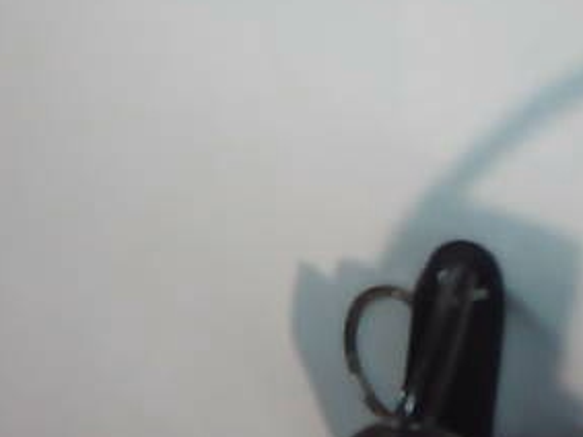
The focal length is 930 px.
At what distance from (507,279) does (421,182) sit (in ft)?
0.063

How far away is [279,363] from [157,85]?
0.058 metres

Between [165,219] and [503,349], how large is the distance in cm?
7.8

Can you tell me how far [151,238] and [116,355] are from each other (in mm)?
29

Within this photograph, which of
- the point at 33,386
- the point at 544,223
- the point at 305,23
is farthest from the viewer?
the point at 33,386

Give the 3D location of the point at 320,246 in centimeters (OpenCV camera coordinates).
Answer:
(0.5, 0.4, 15.2)

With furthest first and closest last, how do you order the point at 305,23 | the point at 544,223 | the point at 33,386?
the point at 33,386 → the point at 305,23 → the point at 544,223

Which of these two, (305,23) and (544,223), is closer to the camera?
(544,223)

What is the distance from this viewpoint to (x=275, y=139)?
0.516 feet

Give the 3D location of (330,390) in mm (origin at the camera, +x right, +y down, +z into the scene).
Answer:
(6, 28, 154)

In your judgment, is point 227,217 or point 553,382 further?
point 227,217

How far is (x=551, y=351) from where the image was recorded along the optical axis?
4.83 inches

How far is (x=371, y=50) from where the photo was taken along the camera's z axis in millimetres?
139

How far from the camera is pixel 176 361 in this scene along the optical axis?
0.606ft

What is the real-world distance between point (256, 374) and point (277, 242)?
2.5 centimetres

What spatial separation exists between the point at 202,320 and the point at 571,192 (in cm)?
8.2

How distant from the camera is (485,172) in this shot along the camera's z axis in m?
0.127

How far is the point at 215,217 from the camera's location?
0.562 feet

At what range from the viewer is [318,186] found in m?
0.151

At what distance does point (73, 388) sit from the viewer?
214 millimetres

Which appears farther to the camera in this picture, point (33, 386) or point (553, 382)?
point (33, 386)

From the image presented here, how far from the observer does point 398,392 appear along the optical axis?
14.2cm

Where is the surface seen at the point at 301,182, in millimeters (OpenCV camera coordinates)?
(2, -6, 153)
